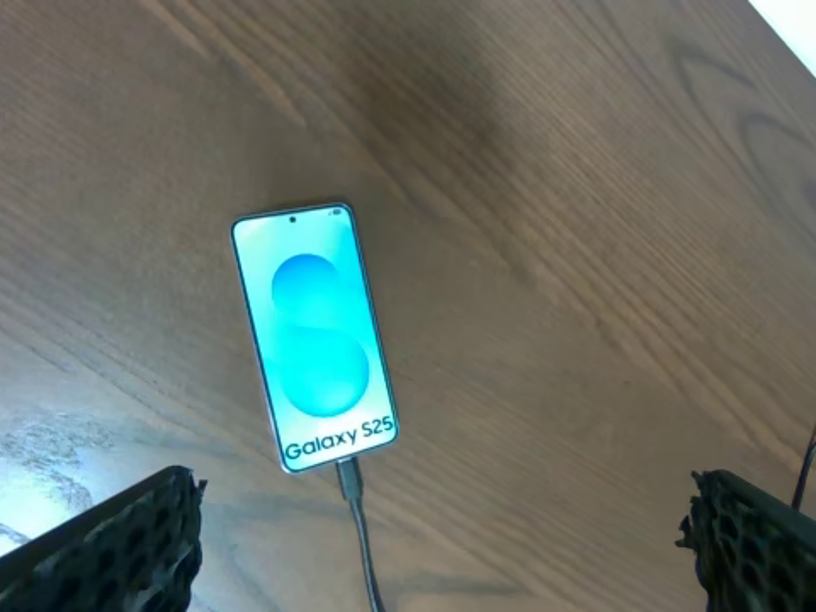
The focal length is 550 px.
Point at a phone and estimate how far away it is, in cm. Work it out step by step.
Position in the image: (294, 245)
Edge pixels: (288, 211), (343, 458)
Span in the image = √((343 − 288)² + (458 − 211)²) = 253 px
Real span ≈ 14.4 cm
Distance from the camera = focal length × real span / span in the image = 550 × 14.4 / 253 = 31.3 cm
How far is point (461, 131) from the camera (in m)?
0.37
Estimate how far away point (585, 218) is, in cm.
40.8
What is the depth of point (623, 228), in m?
0.42
